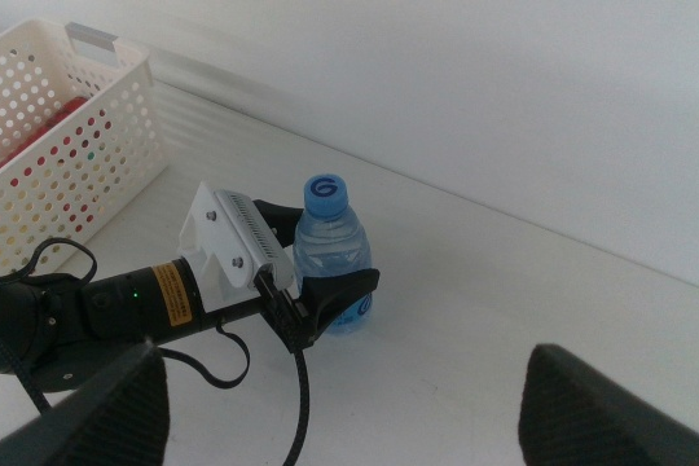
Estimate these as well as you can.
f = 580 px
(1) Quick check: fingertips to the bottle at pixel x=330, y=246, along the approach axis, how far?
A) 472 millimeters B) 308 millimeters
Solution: B) 308 millimeters
